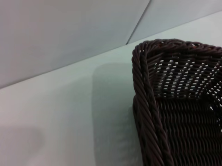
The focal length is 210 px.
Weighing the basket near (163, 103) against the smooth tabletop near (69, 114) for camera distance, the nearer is the smooth tabletop.
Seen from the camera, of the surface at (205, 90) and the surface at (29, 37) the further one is the surface at (205, 90).
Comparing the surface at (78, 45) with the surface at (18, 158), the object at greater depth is the surface at (78, 45).
